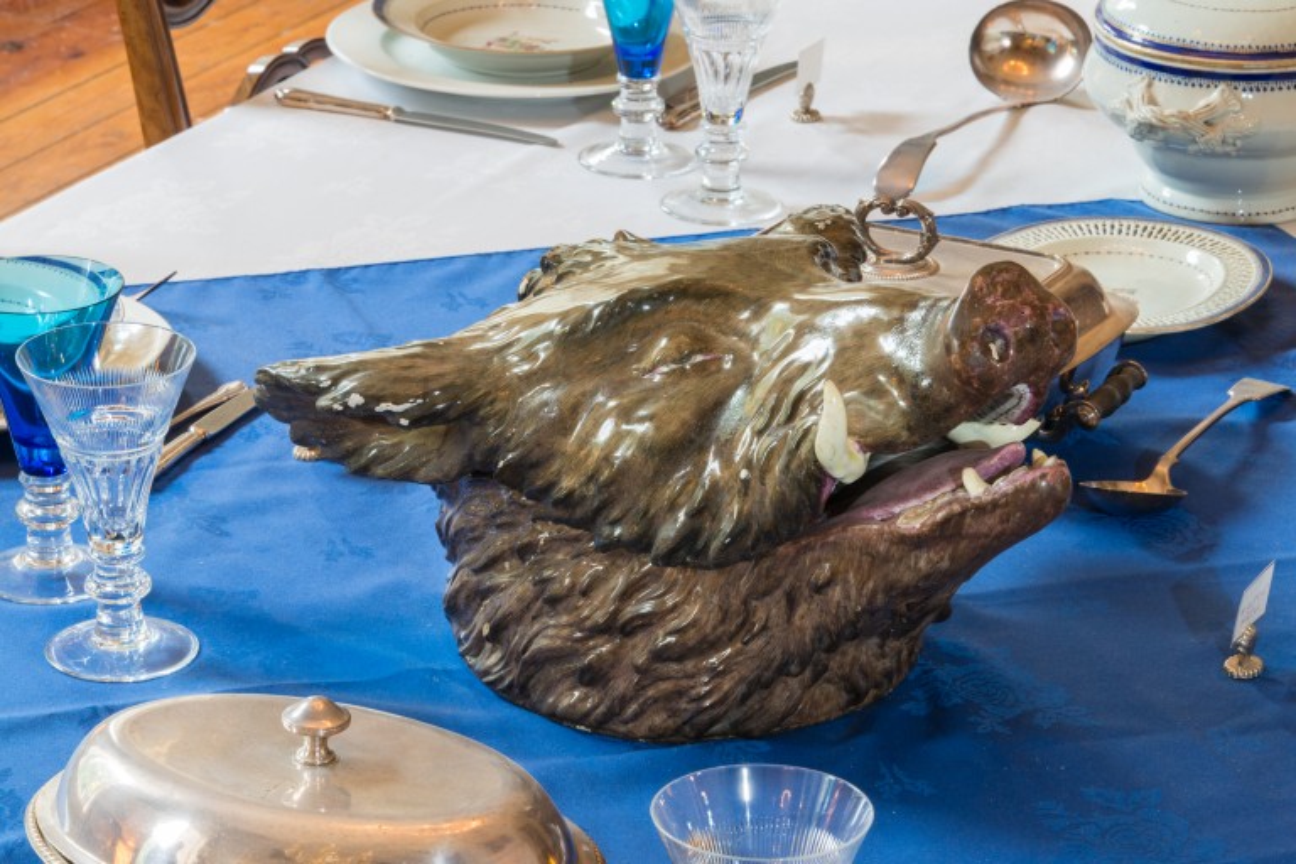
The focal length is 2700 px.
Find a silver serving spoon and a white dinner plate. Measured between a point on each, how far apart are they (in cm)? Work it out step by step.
Silver serving spoon: at (1160, 475), depth ≈ 139.8 cm
White dinner plate: at (1156, 267), depth ≈ 163.2 cm
Gap across the image ≈ 12.9 cm
Depth gap = 163.2 - 139.8 = 23.4 cm
Total distance = sqrt(gap across the image^2 + depth gap^2) = sqrt(12.9^2 + 23.4^2) = 26.7 cm
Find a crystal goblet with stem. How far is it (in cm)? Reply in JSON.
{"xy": [112, 481], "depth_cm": 119.7}
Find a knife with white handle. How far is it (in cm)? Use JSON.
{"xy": [407, 115], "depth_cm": 185.0}
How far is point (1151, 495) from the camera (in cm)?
137.8
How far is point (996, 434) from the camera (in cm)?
112.5
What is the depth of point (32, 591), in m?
1.29
